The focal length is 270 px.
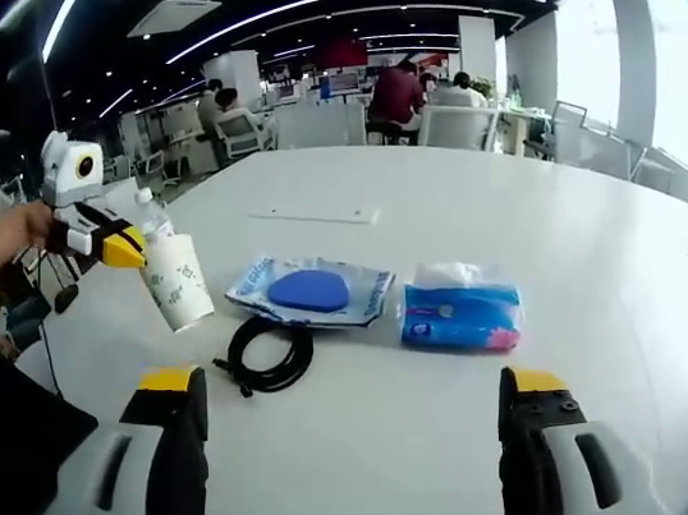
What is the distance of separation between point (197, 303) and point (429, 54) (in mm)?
5879

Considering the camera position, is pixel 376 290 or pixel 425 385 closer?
pixel 425 385

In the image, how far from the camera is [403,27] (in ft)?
12.573

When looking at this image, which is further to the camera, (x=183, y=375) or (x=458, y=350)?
(x=458, y=350)

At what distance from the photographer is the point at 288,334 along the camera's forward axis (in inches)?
13.12

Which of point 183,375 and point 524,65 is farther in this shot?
point 524,65

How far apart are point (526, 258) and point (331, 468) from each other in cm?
43.7

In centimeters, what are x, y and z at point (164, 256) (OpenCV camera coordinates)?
(-17.4, 0.0, 22.1)

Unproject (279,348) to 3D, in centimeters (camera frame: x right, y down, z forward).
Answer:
(-8.0, 11.3, 31.7)

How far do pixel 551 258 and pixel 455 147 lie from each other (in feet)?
3.633

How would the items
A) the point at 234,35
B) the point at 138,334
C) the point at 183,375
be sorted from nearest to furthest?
the point at 183,375, the point at 138,334, the point at 234,35

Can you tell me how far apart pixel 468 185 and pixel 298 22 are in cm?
533.9

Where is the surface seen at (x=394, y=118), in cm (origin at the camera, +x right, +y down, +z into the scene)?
(44.1, -121.1, 210.5)

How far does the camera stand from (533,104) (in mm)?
2920

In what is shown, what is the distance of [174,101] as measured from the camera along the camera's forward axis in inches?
161.90

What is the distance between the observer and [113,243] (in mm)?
186

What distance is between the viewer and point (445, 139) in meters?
1.267

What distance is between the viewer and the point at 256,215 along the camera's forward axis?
2.061 feet

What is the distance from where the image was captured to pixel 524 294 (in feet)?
1.108

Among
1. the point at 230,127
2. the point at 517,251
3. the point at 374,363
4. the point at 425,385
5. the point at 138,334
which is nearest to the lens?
the point at 425,385

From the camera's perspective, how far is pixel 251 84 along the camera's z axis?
4199 mm

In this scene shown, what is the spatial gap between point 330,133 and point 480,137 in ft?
2.692

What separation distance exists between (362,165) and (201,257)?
0.590 metres
